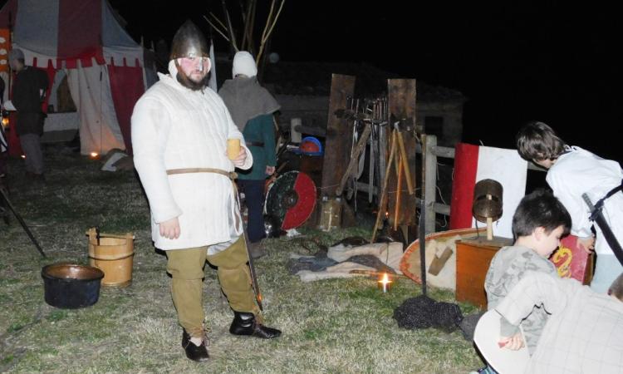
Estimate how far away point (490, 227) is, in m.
5.273
